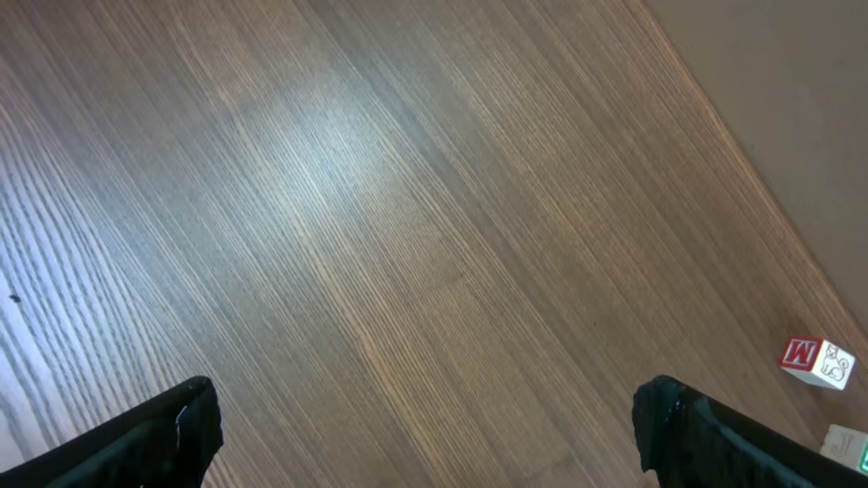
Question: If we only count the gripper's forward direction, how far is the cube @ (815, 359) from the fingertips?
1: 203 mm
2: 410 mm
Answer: 1: 203 mm

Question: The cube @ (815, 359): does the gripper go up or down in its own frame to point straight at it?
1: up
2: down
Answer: 2: down

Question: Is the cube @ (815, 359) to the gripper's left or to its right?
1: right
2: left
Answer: 1: right

